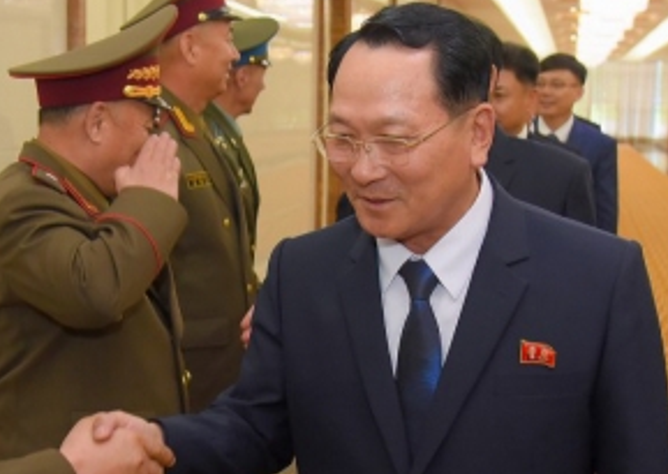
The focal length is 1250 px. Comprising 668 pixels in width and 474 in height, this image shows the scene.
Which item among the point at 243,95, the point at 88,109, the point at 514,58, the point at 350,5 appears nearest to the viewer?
the point at 88,109

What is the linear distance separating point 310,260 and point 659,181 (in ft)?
78.2

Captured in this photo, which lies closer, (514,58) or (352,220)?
(352,220)

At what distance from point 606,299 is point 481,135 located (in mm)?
295

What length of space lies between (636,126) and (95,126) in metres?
45.9

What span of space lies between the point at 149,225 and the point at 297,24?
24.0 feet

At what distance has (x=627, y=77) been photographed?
47282 mm

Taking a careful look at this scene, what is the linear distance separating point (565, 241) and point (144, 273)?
980 millimetres

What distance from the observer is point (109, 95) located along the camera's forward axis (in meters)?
2.60

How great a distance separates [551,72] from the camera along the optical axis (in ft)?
22.2

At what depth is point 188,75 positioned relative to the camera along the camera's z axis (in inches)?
140

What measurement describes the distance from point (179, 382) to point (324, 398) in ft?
3.32

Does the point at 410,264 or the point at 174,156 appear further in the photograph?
the point at 174,156

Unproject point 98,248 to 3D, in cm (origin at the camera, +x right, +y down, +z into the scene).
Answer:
(-45, 2, 239)

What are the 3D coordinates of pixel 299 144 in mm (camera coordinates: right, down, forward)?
(-273, -720, 9862)

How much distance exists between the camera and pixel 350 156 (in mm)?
1746

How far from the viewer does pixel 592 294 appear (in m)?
1.71

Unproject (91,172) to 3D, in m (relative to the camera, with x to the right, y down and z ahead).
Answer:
(-0.52, -0.14, 2.67)

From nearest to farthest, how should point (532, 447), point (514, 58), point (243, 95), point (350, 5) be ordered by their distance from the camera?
point (532, 447), point (243, 95), point (514, 58), point (350, 5)

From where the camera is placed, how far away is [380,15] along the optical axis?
176cm

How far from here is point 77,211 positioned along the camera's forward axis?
2523 mm

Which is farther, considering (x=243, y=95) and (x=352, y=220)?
(x=243, y=95)

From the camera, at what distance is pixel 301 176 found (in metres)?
9.97
